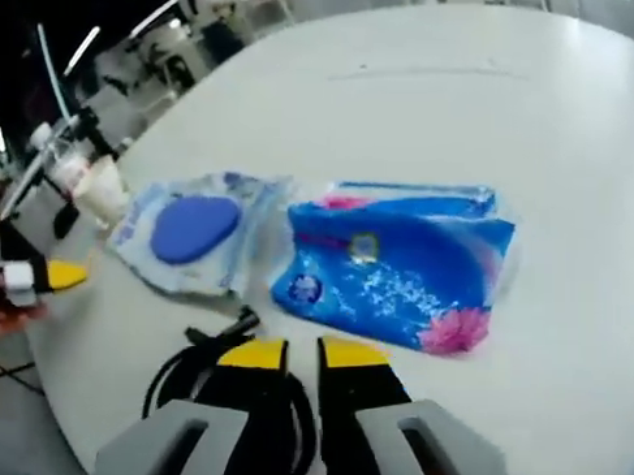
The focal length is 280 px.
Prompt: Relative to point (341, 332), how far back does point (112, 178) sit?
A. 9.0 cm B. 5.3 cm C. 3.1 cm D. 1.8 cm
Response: A

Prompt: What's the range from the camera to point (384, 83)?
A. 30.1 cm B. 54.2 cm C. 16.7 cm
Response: A

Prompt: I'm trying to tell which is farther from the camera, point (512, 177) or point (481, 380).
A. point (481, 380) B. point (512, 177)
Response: B

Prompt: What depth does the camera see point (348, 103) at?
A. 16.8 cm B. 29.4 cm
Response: B

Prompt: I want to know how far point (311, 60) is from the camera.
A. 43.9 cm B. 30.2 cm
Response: A

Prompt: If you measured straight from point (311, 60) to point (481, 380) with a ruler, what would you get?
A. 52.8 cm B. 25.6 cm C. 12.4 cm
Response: A

